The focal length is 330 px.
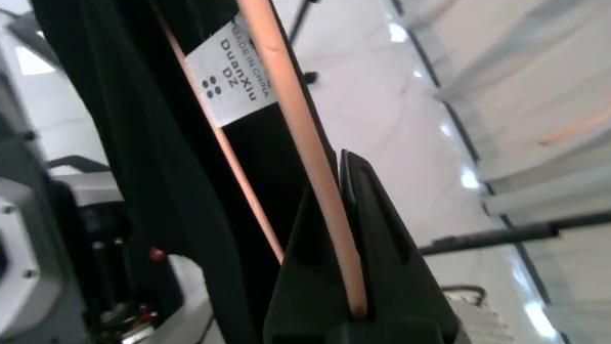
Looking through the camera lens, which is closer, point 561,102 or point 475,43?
point 561,102

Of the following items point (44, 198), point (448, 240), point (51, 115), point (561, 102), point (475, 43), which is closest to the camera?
point (44, 198)

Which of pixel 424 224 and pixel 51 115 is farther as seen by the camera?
pixel 424 224

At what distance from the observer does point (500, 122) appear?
1.37m

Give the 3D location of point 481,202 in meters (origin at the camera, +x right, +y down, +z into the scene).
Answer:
(0.765, 0.131, 1.428)

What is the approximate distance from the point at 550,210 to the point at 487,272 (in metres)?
0.34

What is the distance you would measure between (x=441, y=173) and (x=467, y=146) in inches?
7.74

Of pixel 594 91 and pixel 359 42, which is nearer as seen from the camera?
pixel 594 91

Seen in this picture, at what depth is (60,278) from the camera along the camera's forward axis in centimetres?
29.9

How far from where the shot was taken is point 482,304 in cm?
76.5

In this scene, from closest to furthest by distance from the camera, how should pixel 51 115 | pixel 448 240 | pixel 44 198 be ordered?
1. pixel 44 198
2. pixel 448 240
3. pixel 51 115

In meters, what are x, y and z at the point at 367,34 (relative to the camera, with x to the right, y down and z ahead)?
(0.289, -0.637, 1.525)

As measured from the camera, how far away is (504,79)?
130.8 cm

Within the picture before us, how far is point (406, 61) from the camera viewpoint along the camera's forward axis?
1550 mm

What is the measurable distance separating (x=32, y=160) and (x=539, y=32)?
4.743 feet

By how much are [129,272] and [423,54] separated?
1479 mm

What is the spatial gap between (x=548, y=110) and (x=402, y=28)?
736 millimetres

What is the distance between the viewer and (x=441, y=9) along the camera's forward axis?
1.44m

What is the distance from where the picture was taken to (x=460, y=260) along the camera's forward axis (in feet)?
4.31

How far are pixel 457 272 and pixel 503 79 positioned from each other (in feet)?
2.60

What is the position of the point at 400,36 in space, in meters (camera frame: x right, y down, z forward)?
(0.457, -0.652, 1.582)

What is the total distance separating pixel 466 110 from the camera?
1469 millimetres

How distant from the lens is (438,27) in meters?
1.49
